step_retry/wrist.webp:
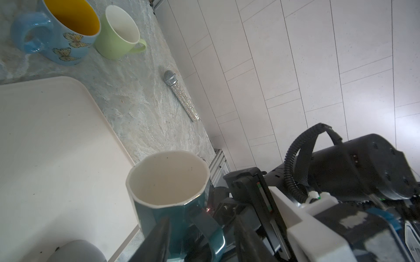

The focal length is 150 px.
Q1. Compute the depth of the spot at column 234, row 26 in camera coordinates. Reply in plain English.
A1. It's roughly 569 mm from the lens.

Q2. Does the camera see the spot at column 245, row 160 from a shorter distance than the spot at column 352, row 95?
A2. nope

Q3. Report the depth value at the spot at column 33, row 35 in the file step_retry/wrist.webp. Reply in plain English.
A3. About 256 mm.

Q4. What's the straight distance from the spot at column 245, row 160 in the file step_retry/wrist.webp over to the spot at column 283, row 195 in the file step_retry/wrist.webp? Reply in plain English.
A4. Just about 670 mm.

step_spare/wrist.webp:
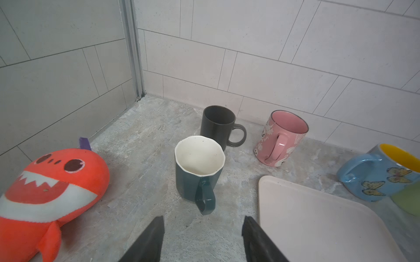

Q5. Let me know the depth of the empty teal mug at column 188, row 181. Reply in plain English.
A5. That's 235 mm.

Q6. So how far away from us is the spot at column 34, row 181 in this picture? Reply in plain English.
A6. 199 mm or so.

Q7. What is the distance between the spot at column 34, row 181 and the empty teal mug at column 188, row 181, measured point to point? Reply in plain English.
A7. Around 209 mm.

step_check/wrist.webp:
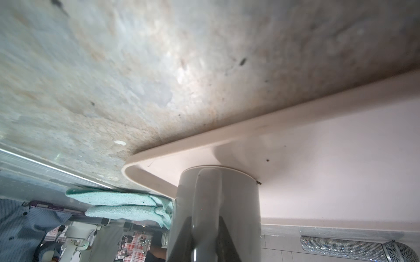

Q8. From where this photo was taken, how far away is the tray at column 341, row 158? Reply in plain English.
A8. It's 87 mm away.

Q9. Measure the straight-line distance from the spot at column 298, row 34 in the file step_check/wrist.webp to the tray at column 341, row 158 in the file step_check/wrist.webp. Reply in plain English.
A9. It's about 80 mm.

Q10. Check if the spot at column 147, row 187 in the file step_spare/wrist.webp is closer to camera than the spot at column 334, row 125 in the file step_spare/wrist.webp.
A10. yep

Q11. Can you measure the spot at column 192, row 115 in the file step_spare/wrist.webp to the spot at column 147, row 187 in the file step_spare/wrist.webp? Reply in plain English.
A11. About 268 mm.

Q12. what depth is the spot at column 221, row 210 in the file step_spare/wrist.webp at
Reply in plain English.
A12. It's roughly 284 mm from the lens.

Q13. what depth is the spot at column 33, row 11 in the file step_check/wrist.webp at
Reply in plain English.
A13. The spot at column 33, row 11 in the file step_check/wrist.webp sits about 46 mm away.

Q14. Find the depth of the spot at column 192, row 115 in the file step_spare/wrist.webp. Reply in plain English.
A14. About 495 mm from the camera.

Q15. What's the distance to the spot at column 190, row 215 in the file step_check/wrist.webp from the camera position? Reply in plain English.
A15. It's about 90 mm away.

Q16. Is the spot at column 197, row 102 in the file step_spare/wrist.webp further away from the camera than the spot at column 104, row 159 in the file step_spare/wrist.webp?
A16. yep

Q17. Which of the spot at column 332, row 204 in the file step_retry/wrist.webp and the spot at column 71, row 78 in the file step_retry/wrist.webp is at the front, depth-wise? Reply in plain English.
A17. The spot at column 332, row 204 in the file step_retry/wrist.webp is closest.

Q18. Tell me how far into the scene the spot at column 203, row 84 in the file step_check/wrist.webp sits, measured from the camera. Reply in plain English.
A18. The depth is 60 mm.

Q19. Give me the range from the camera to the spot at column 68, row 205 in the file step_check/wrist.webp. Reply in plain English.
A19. Looks like 459 mm.

